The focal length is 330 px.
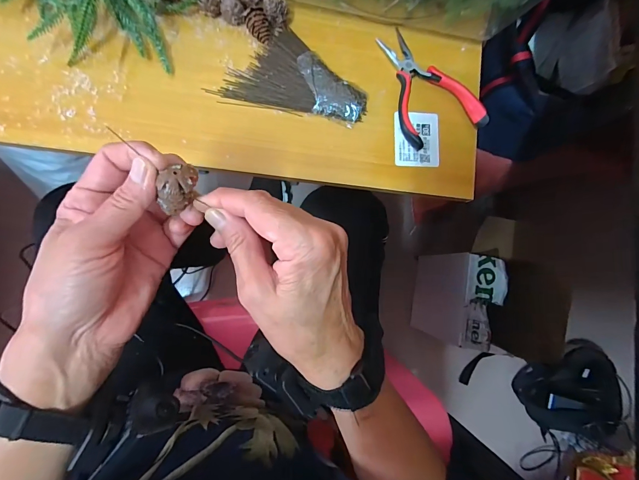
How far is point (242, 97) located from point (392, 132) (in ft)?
0.527

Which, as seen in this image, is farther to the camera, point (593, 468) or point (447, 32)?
point (447, 32)

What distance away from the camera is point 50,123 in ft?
1.014

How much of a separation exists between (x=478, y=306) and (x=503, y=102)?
0.344m

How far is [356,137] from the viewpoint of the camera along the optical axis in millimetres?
346

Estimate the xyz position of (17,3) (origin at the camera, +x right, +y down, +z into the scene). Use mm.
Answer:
(-283, -222, 307)

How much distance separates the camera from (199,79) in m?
0.330

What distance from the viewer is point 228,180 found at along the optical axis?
2.706 ft

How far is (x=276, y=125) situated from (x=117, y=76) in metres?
0.160

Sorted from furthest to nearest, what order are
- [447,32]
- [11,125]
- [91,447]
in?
[447,32], [11,125], [91,447]

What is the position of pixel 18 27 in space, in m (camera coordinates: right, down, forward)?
(-0.288, -0.203, 0.313)

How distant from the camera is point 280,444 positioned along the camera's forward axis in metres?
0.267

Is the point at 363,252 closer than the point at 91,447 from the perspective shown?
No

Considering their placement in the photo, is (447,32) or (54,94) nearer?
(54,94)

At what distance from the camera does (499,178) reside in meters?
0.719

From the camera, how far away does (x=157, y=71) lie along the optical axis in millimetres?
325

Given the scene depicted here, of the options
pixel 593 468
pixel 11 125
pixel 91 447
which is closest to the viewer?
pixel 91 447

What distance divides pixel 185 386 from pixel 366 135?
0.324m

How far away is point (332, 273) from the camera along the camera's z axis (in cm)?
18.5

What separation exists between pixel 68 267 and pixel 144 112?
20.8cm

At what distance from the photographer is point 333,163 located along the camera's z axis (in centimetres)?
34.1

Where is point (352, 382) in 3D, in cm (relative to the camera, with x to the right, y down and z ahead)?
(2.0, 8.7, 20.1)

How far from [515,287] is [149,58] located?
38.15 inches
